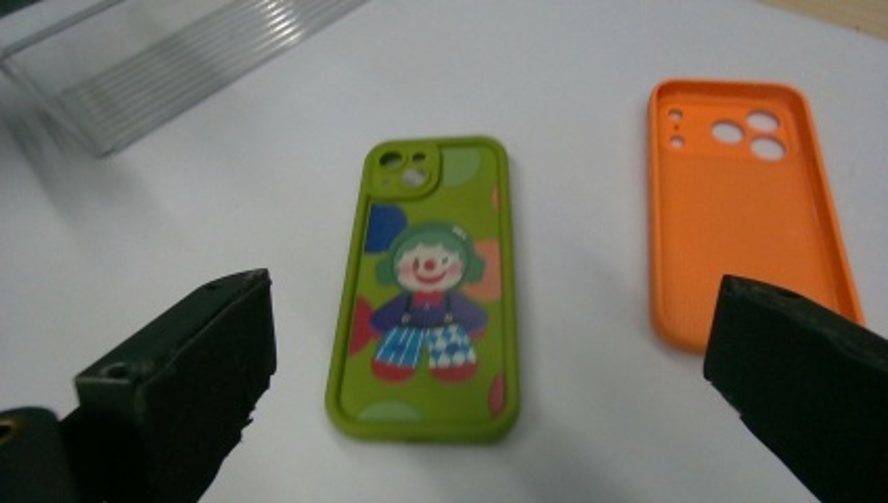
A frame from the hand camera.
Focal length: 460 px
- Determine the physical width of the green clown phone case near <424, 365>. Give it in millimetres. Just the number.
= 74
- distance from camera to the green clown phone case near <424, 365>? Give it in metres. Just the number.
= 0.181
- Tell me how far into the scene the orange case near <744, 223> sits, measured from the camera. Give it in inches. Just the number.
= 8.1
